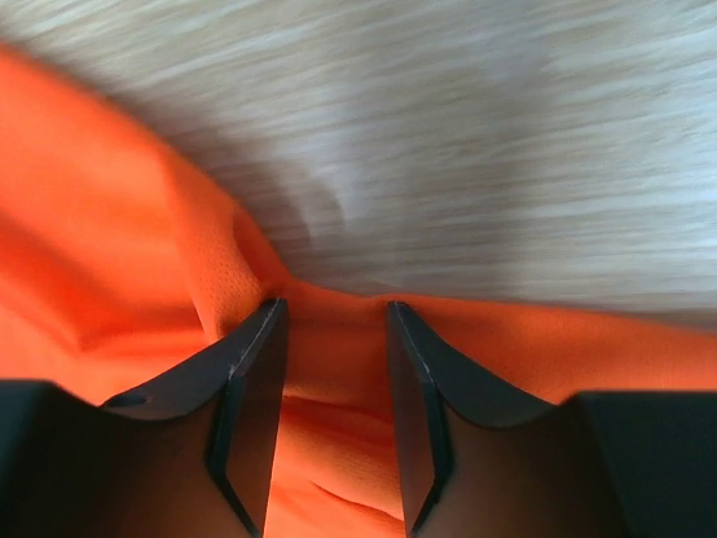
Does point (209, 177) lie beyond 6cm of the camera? Yep
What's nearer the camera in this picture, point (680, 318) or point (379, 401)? point (680, 318)
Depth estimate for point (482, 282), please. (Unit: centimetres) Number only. 13.9
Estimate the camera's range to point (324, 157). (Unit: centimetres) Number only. 13.8
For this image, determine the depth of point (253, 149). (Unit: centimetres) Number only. 14.5
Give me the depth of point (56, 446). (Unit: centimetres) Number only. 3.8
